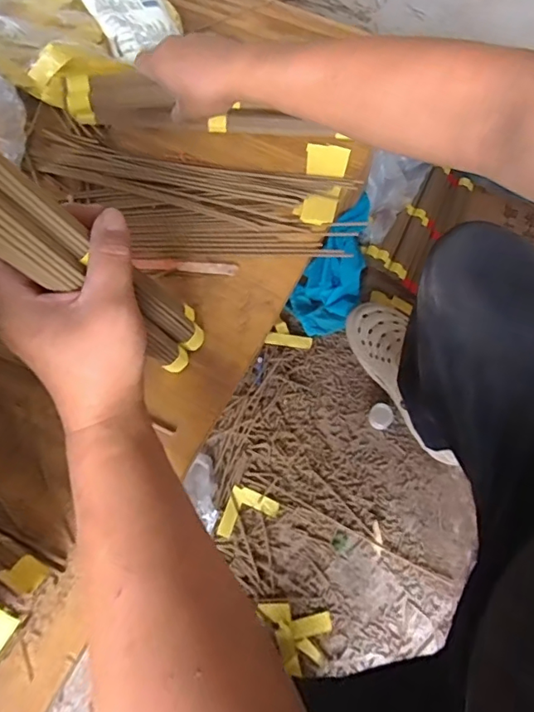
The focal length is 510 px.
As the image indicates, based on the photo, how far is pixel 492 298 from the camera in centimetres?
41.8

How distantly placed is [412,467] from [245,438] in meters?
0.267

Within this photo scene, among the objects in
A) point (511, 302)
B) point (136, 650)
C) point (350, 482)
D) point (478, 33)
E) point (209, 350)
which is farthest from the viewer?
point (478, 33)

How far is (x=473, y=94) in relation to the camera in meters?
0.299

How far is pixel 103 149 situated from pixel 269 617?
0.643m

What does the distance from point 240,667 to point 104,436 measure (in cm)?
13.2

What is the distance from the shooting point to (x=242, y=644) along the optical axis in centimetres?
30.7

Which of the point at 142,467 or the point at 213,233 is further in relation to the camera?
the point at 213,233

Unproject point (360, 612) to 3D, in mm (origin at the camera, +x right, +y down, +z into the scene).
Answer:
(131, 330, 802)

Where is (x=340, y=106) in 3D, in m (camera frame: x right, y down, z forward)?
(0.059, -0.200, 0.370)

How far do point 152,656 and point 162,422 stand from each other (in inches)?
7.25

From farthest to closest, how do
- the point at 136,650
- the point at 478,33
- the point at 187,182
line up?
the point at 478,33 > the point at 187,182 > the point at 136,650

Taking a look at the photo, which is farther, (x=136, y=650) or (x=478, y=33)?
(x=478, y=33)

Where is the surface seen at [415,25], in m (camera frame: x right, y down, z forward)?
(0.430, -0.946, 1.260)

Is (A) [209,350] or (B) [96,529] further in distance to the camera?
(A) [209,350]

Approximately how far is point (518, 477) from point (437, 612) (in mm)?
427

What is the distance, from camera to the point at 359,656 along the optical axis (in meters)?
0.782

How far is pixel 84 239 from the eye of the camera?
29.7 cm

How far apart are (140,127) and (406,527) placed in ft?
2.227

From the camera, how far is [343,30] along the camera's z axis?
0.620 m

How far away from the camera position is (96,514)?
0.304 m

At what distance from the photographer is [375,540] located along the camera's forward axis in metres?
0.827

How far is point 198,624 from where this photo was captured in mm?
298
